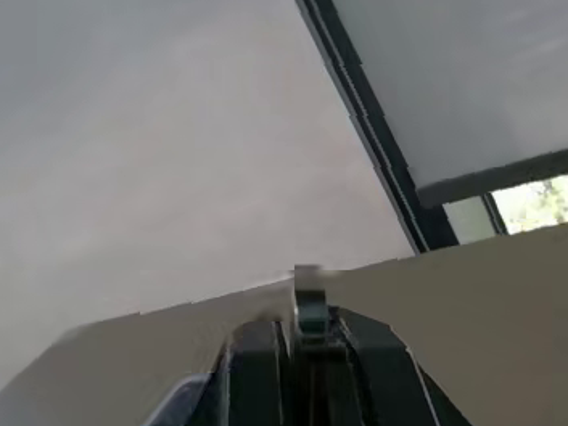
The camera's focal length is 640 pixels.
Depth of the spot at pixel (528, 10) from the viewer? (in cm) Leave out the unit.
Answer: 63.8
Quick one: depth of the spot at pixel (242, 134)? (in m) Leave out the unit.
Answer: 0.884
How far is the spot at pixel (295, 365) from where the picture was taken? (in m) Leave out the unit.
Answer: 0.084
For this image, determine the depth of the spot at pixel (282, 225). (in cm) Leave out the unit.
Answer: 92.6
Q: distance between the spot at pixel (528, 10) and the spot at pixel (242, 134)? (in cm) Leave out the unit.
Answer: 39.2
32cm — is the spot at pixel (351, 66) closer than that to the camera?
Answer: no
